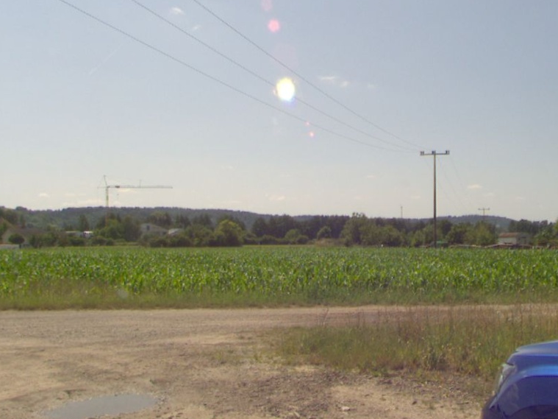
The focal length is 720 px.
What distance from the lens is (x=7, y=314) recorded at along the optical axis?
1511 centimetres

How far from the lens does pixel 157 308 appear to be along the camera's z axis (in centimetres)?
1600

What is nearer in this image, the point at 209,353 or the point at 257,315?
the point at 209,353

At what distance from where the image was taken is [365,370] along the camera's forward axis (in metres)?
8.22

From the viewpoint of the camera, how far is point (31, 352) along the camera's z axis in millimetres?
10252

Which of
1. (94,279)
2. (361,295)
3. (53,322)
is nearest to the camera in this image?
(53,322)

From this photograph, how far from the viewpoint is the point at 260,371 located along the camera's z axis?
29.2ft

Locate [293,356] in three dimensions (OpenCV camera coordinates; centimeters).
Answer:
(20, 191, 964)

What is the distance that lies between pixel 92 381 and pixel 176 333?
13.7ft

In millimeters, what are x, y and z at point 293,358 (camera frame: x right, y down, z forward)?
(200, 1896, 9463)

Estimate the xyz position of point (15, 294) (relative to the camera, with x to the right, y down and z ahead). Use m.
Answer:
(-6.34, 2.01, 18.08)

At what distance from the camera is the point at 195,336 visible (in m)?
12.0

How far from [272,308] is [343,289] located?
226 cm

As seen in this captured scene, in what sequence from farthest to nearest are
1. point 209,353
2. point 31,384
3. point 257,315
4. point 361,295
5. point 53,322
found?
1. point 361,295
2. point 257,315
3. point 53,322
4. point 209,353
5. point 31,384

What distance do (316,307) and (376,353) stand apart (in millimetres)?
7342

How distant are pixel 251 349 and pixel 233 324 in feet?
10.8

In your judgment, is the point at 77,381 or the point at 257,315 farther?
the point at 257,315

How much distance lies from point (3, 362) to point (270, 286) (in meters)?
10.9

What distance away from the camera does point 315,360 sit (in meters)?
9.34

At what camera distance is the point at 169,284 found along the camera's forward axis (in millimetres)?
19152

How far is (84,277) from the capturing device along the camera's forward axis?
72.9ft

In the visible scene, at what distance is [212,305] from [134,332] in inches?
147

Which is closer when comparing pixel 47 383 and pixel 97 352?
pixel 47 383
